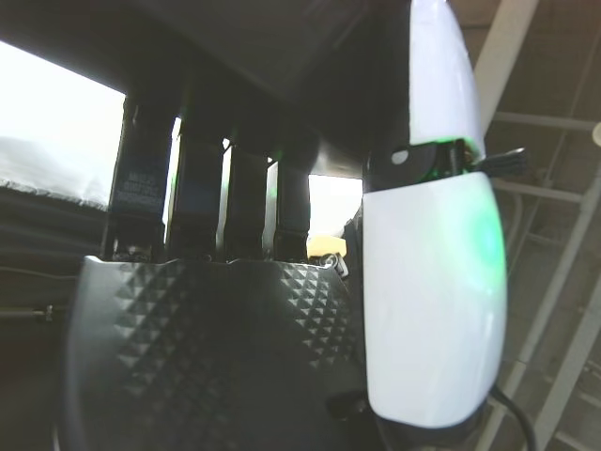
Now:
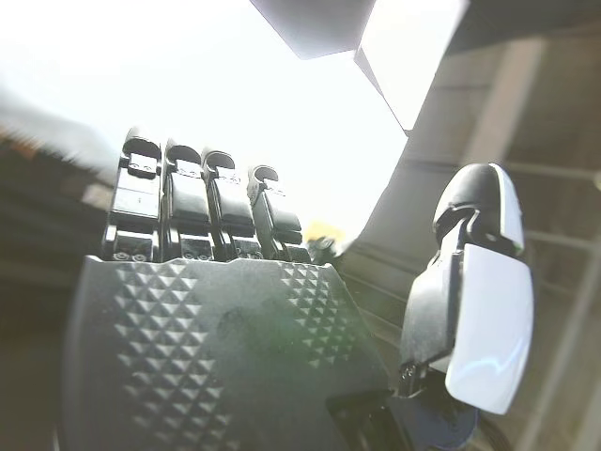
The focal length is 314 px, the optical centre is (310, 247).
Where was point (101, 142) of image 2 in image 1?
[37, 162]
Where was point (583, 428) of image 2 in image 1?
[564, 372]
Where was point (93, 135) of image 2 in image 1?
[24, 156]
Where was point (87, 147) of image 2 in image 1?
[19, 171]
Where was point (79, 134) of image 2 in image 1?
[4, 157]
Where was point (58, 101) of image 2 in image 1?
out of view
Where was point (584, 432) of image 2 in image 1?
[564, 375]
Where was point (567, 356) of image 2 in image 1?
[553, 307]
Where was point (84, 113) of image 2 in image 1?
[6, 129]
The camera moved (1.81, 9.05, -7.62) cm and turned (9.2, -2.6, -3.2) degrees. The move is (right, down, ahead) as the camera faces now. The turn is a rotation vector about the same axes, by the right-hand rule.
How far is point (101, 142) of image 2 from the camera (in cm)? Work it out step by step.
Match in image 1: (37, 162)
Lens distortion: too large to triangulate
Depth ≈ 41.0 cm
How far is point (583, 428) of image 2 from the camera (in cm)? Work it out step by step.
Match in image 1: (564, 372)
Lens distortion: too large to triangulate
Depth ≈ 164.6 cm
